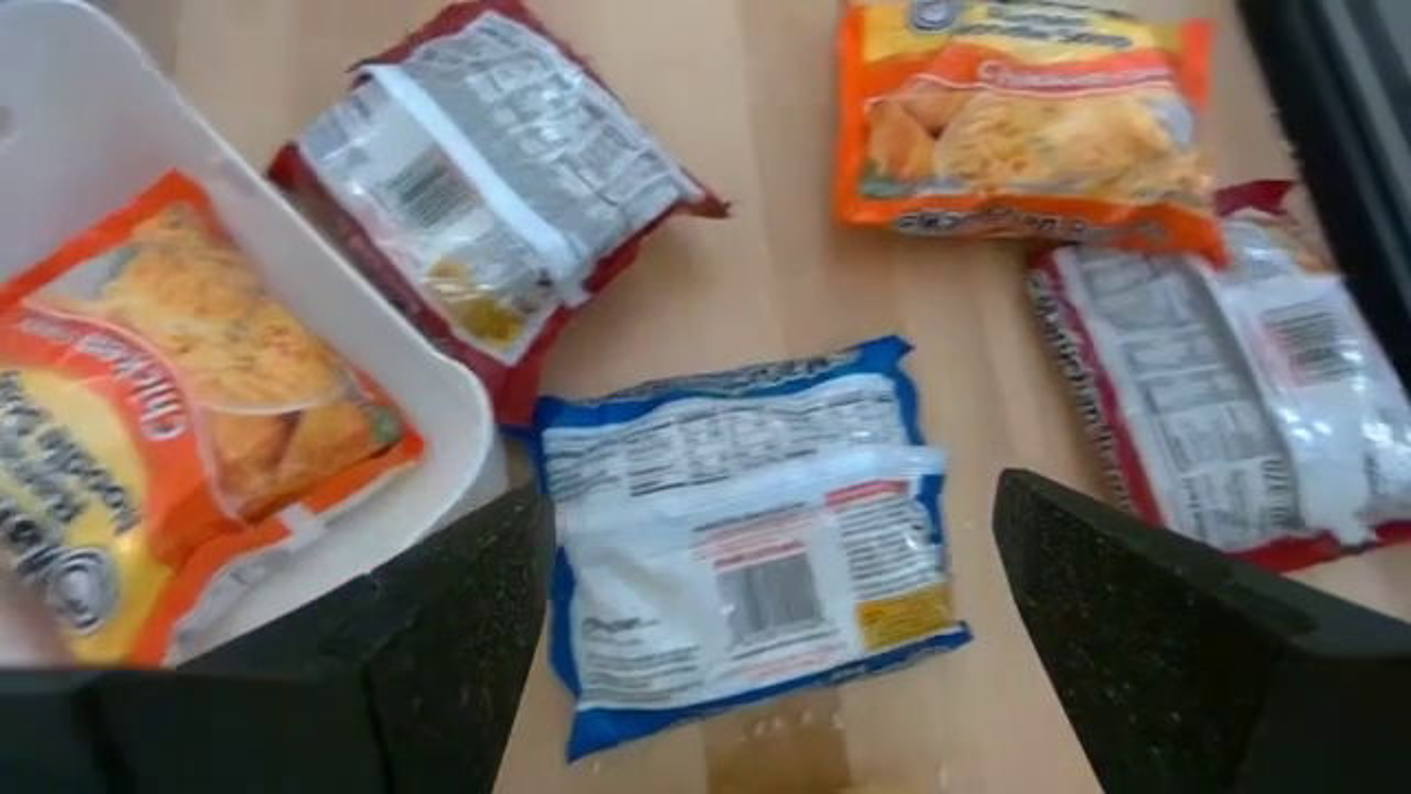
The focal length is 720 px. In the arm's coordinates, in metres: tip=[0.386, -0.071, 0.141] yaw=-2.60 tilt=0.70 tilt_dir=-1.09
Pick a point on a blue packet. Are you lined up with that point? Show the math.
Blue packet: at (750, 561)
Spot straight below the gripper: (719, 582)
Gap right in the picture ≈ 0.010 m
Gap up in the picture ≈ 0.007 m
Picture right, in the arm's axes = (cos(yaw), sin(yaw)) = (cos(-2.60), sin(-2.60)) = (-0.857, -0.516)
Picture up, in the arm's axes = (-sin(yaw), cos(yaw)) = (0.516, -0.857)
Move = gap right * picture right + gap up * picture up = 0.010 * (-0.857, -0.516) + 0.007 * (0.516, -0.857) = (-0.005, -0.011) m
Goal = tip + move = (0.386, -0.071) + (-0.005, -0.011) = (0.381, -0.082) m
Length of the move = sqrt((-0.005)^2 + (-0.011)^2) = 0.012 m
Lined up (within 0.02 m)? 0.012 < 0.02, so yes
